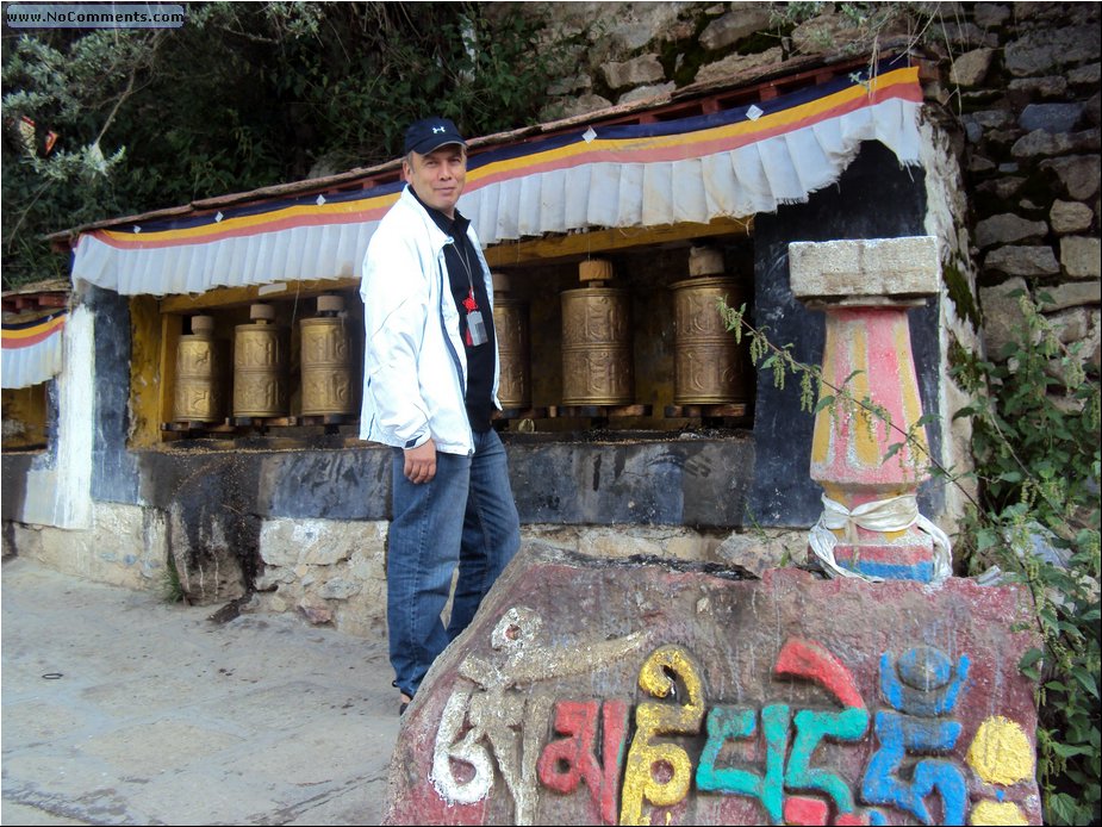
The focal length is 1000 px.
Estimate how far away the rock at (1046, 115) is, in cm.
375.0
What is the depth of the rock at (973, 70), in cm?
391.2
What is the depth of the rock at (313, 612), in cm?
448.4
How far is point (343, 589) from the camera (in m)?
4.402
